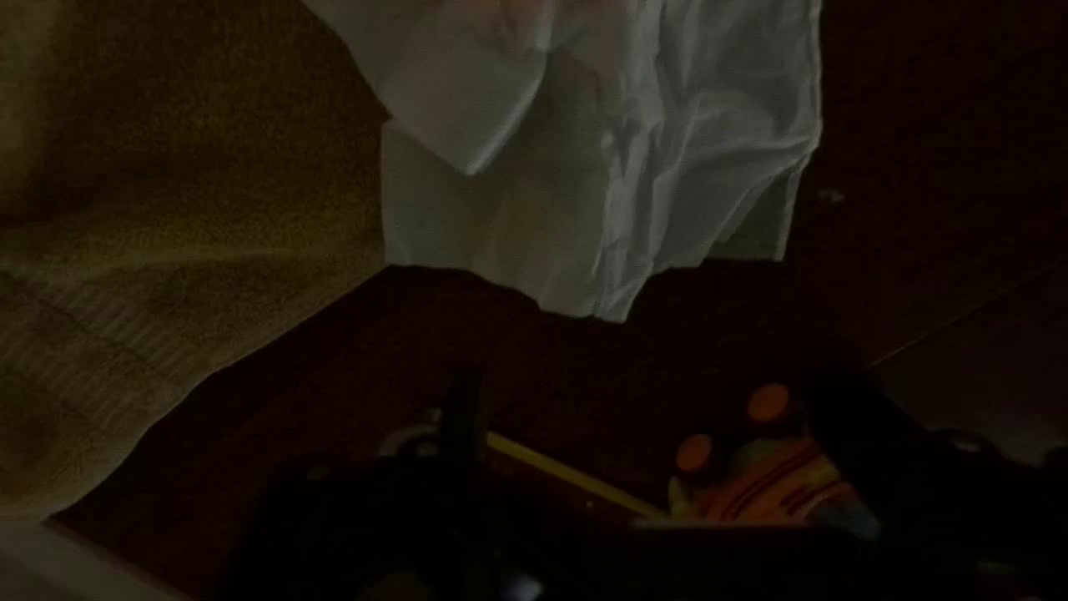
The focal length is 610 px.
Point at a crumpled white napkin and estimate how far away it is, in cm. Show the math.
Position in the image: (534, 208)
Edges: (381, 161), (808, 161)
Apparent span = 808 - 381 = 427 px
Actual span ≈ 15.7 cm
Depth = focal length × actual span / apparent span = 610 × 15.7 / 427 = 22.4 cm
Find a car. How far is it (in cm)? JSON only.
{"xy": [771, 483], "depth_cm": 27.5}
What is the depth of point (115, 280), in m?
0.249
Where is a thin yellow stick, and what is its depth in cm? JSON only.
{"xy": [576, 476], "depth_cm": 31.6}
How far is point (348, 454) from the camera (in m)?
0.308
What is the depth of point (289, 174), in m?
0.229
